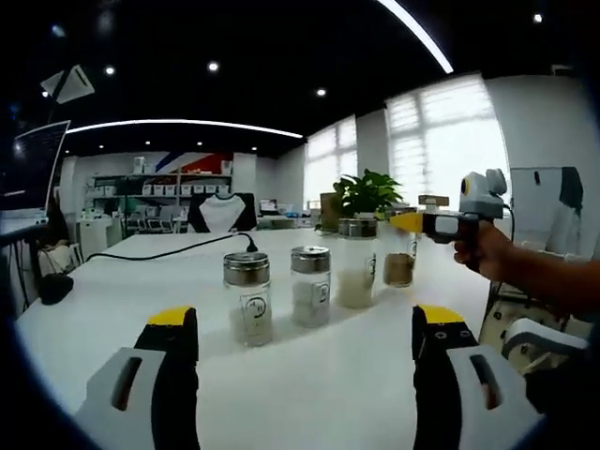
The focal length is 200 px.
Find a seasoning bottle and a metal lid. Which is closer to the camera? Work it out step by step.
Seasoning bottle: pixel (354, 271), depth ≈ 24.4 cm
Metal lid: pixel (309, 260), depth ≈ 20.4 cm
Comparison: 20.4 < 24.4
Closer: metal lid
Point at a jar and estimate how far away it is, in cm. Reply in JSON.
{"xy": [247, 274], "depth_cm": 15.8}
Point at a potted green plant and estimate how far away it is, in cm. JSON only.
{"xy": [366, 196], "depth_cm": 97.5}
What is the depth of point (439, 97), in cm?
173.2
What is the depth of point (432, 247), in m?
0.67
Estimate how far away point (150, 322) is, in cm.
7.0
